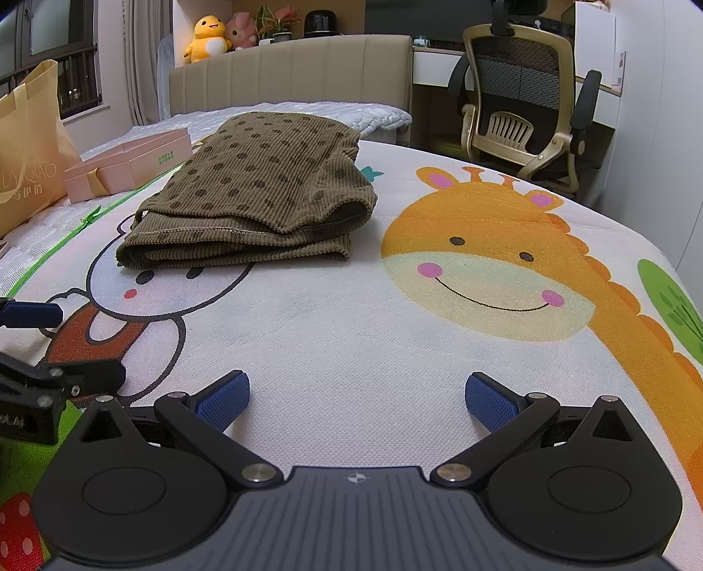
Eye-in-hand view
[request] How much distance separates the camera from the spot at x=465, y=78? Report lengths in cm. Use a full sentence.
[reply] The depth of the spot at x=465, y=78 is 111.7 cm.
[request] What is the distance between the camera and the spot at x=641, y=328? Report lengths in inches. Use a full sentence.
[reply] The z-distance from the camera to the spot at x=641, y=328 is 7.3 in.
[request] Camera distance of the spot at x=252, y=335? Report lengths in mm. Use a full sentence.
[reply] From the lens, the spot at x=252, y=335 is about 187 mm away.
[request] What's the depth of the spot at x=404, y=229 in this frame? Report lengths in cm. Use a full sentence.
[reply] The z-distance from the camera to the spot at x=404, y=229 is 28.6 cm.
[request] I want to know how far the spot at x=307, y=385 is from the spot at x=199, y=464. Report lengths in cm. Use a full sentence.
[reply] Between the spot at x=307, y=385 and the spot at x=199, y=464, the distance is 10.8 cm.
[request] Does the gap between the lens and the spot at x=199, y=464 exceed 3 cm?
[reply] Yes.
